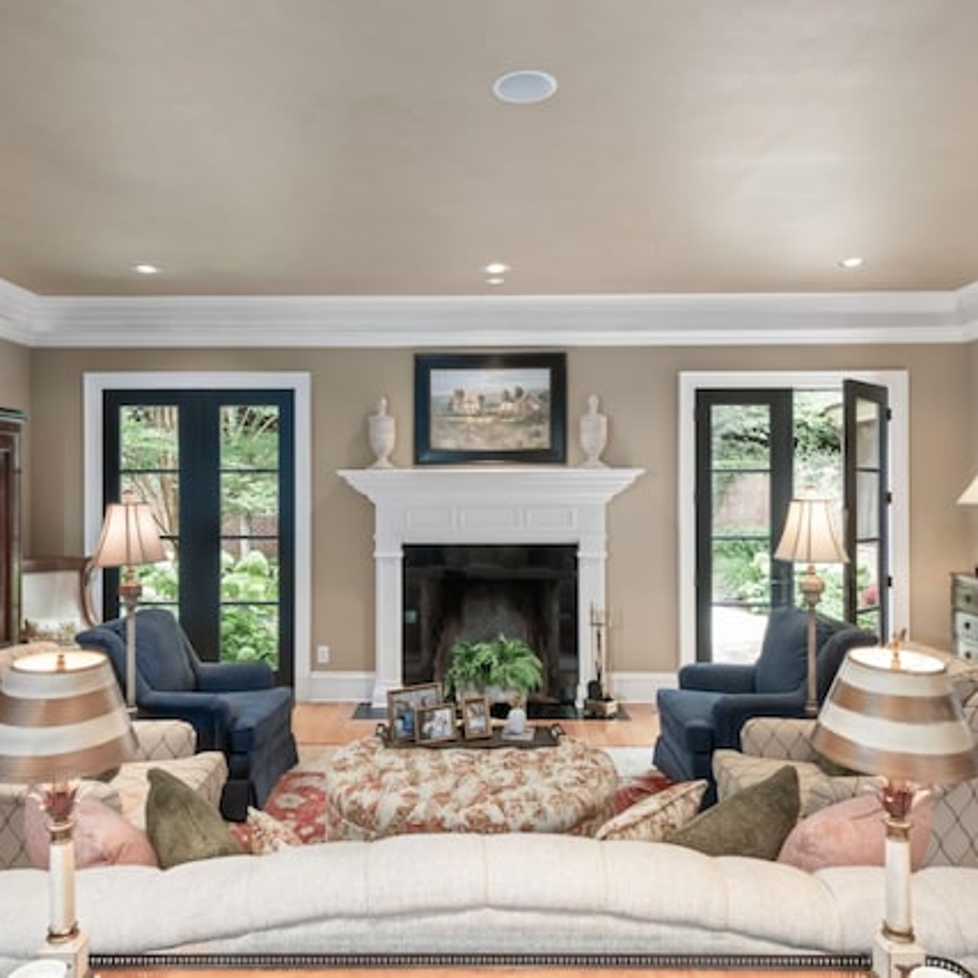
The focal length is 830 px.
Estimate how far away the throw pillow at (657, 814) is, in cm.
185.1
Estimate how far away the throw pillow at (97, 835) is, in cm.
171.6
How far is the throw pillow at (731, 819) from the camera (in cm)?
173.6
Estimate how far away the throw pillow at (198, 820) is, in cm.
172.0
